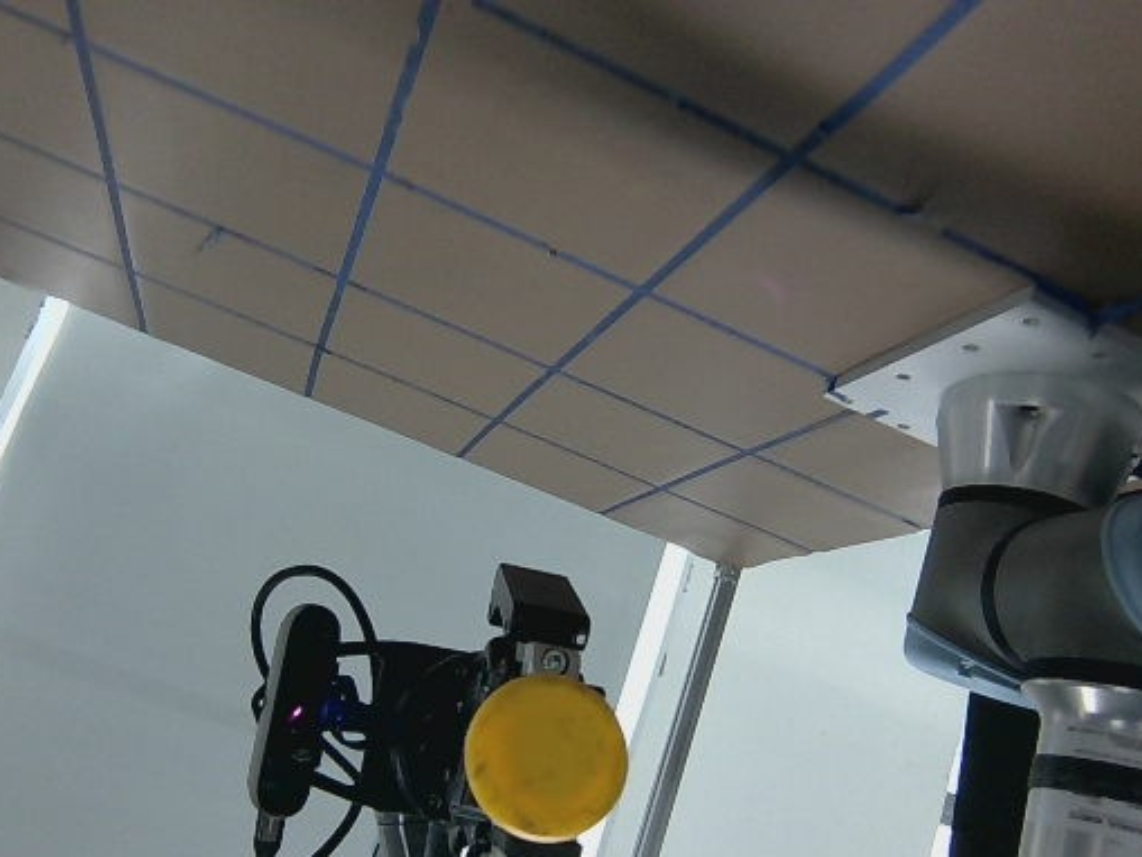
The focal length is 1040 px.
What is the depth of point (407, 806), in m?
0.453
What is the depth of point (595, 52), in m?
0.621
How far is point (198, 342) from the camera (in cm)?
143.1
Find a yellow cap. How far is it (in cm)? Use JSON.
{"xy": [546, 752], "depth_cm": 28.6}
